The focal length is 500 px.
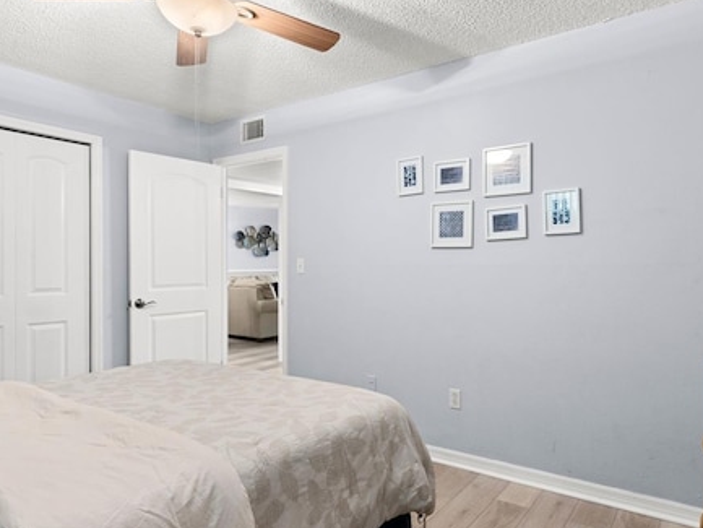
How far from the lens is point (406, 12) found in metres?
2.35

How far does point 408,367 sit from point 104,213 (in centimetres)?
232

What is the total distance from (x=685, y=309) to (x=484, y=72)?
5.25 feet

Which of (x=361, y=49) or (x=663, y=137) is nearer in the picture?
(x=663, y=137)

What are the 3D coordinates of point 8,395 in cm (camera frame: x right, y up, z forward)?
(-116, -45, 175)

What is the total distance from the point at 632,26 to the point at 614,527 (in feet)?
7.53

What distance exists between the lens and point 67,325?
11.0ft

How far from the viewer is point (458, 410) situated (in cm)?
287

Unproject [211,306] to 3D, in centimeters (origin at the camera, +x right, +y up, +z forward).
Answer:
(-109, -33, 398)

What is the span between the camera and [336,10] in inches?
92.3

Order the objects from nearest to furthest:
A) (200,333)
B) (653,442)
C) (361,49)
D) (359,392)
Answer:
(359,392) < (653,442) < (361,49) < (200,333)

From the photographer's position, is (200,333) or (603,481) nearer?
(603,481)

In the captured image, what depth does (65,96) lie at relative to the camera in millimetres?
3366

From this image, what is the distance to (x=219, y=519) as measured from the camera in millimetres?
1112

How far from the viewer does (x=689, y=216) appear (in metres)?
2.18

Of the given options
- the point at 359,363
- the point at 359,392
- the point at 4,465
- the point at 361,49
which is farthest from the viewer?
the point at 359,363

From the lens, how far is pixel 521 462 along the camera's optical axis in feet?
8.62

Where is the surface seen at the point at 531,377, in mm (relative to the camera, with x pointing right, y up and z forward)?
(958, -603, 2601)

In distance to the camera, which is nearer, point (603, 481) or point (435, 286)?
point (603, 481)

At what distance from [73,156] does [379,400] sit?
9.11ft

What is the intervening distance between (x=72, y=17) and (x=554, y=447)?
3.21 m

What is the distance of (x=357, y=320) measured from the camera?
10.8 feet

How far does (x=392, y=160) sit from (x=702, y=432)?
2.16 meters
